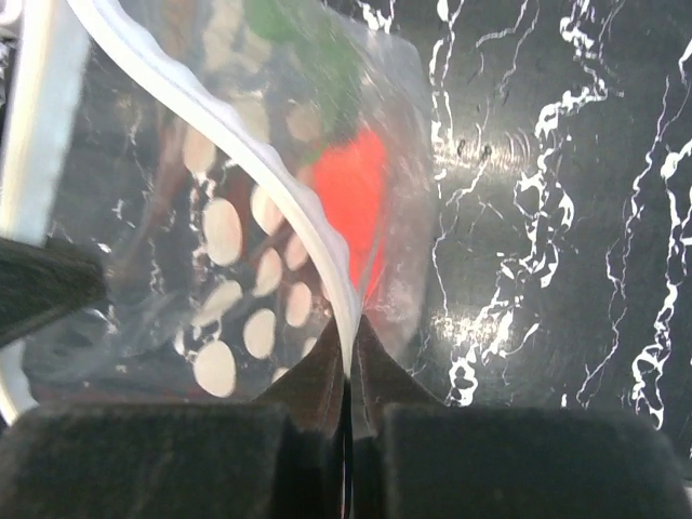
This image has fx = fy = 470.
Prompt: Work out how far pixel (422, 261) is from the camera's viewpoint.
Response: 40.0 centimeters

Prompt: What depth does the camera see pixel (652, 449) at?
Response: 3.2 centimeters

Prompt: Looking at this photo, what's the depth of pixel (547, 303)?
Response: 39.6 centimeters

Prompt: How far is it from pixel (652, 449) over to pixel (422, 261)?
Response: 37.0 centimeters

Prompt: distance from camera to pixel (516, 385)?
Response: 40.5 centimeters

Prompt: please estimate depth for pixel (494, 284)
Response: 39.7 centimeters

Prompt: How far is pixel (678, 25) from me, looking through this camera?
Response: 36.4 centimeters

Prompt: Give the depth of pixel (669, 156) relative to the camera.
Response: 37.5 centimeters

